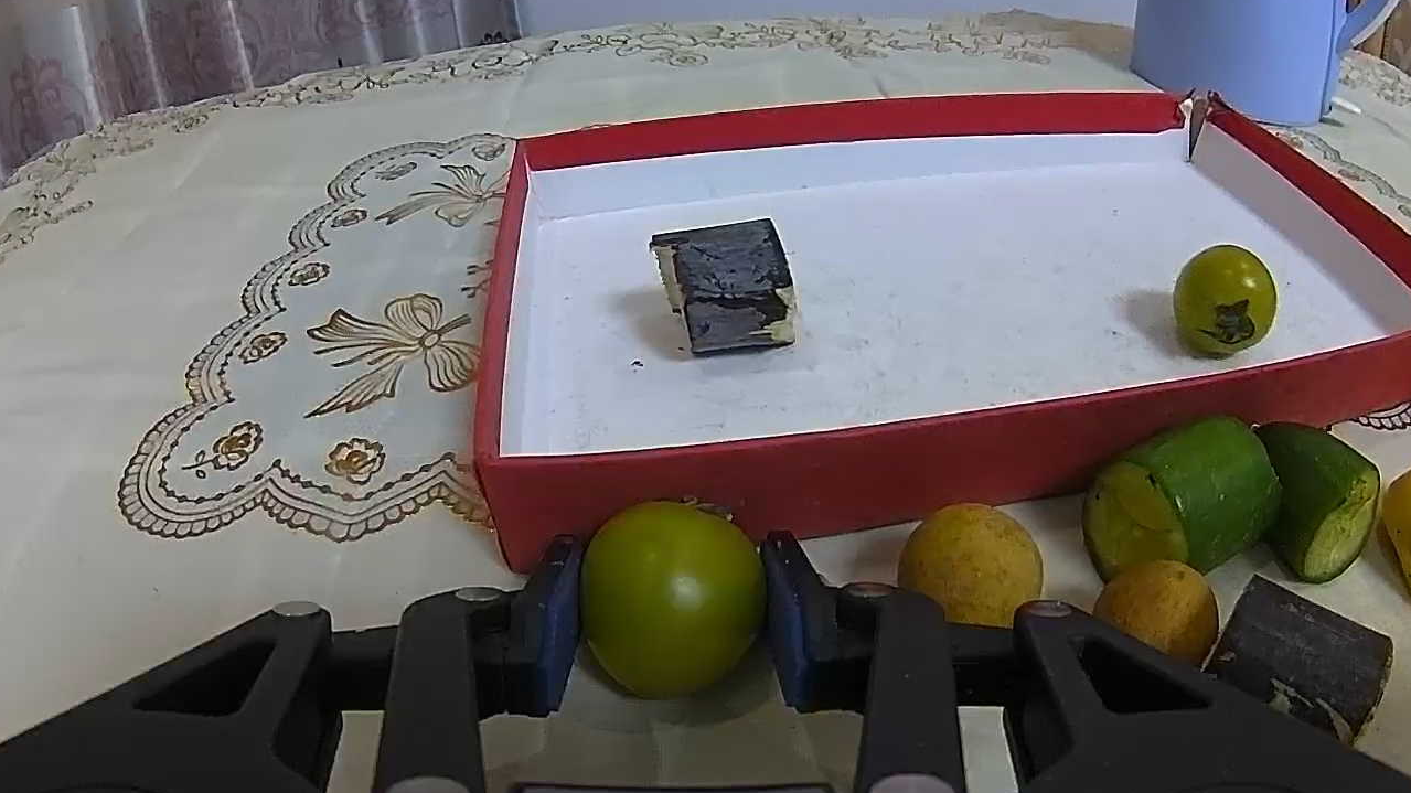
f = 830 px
| nearest to cam (the blue electric kettle|the large green fruit at column 669, row 577) | the large green fruit |
| estimated width of the dark chunk at column 730, row 284 | 3.2 cm |
| the dark chunk at column 730, row 284 observed depth | 21.2 cm |
